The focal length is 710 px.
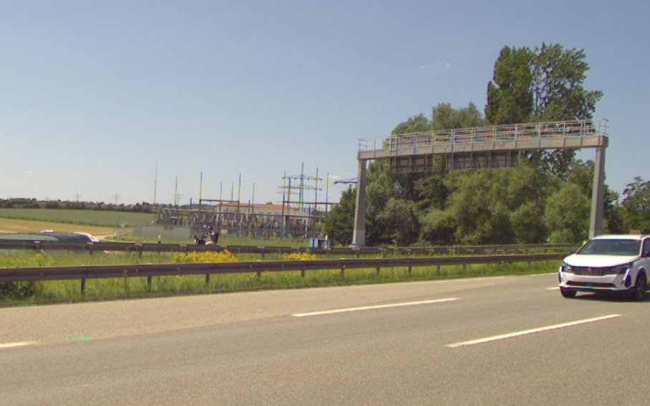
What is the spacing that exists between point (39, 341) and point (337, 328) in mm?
4838

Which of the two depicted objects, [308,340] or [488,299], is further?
[488,299]

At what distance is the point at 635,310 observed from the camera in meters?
16.4

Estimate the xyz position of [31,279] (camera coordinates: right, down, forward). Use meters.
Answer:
(-6.43, 1.60, 14.77)

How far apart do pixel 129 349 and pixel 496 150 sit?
4499cm

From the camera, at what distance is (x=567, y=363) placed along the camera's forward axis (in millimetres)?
9095

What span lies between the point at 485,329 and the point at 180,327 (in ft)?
16.2

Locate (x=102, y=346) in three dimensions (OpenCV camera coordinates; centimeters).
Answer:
(-299, 187, 921)

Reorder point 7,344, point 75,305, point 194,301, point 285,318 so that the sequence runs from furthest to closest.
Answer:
1. point 194,301
2. point 75,305
3. point 285,318
4. point 7,344

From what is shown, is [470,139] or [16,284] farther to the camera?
[470,139]

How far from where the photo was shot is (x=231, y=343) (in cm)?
982

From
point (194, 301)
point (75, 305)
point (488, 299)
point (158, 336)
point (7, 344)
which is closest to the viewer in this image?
point (7, 344)

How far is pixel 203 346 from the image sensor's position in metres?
9.38

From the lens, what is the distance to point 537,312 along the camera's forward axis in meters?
15.7

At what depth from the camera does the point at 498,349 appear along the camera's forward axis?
10.1 m

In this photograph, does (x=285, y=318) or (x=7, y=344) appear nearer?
(x=7, y=344)

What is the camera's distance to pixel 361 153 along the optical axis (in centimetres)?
5729

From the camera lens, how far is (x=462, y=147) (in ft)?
170

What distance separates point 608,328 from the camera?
1291 centimetres

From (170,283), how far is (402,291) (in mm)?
6375

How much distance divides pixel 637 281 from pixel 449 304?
5289 millimetres

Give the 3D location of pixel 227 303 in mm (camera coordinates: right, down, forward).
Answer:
(-2150, 2133, 15600)

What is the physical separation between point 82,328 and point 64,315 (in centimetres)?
178
